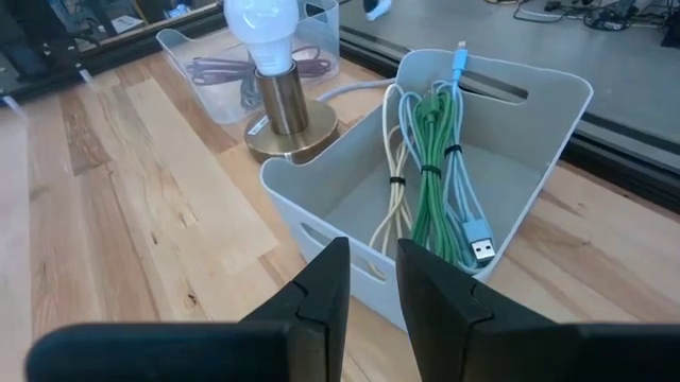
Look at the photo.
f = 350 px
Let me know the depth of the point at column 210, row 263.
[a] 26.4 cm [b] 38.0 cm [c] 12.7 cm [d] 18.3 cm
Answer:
[a]
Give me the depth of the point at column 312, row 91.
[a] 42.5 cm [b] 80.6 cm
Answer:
[a]
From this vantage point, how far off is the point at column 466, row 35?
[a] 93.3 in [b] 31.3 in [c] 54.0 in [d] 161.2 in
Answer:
[a]
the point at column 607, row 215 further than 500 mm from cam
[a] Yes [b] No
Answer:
[b]
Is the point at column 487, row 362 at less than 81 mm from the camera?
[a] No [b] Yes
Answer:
[b]
